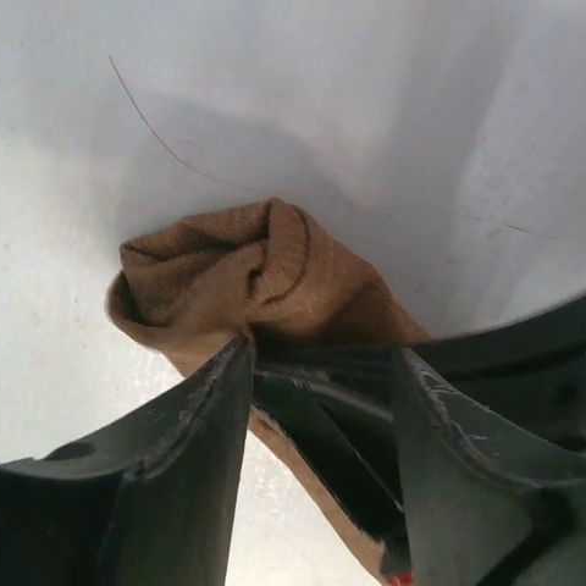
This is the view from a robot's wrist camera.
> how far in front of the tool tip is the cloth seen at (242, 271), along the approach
Roughly 0.9 inches.
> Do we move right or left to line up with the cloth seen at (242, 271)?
Left.
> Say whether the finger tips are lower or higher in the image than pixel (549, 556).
Higher.
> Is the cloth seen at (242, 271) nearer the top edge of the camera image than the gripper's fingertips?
Yes.
